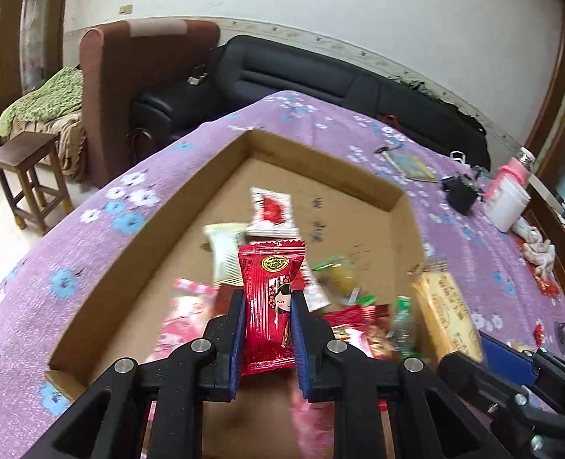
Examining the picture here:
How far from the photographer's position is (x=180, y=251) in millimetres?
182

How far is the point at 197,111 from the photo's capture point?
1120 mm

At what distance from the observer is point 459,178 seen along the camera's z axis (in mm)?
378

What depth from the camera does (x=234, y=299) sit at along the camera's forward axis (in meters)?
0.109

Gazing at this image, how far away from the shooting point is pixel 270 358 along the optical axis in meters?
0.101

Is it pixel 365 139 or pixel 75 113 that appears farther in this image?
pixel 75 113

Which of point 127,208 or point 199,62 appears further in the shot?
point 199,62

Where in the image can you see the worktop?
[21,309]

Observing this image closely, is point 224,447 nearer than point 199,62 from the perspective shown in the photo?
Yes

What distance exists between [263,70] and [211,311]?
1.506 metres

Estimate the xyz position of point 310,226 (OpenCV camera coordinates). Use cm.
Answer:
(2.6, -0.3, 24.1)

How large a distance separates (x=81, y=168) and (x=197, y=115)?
2.406 ft

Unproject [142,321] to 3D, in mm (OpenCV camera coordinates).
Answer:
(-88, 59, 135)

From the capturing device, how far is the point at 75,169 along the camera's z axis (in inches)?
40.66

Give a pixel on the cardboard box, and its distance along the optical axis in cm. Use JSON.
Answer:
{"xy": [112, 276], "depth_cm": 11.9}

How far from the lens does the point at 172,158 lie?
0.254 meters

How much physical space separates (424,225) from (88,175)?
1.541 m

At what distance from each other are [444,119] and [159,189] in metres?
1.602

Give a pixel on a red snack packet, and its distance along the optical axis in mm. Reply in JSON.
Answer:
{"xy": [269, 300], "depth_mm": 111}

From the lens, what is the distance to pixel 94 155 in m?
1.011
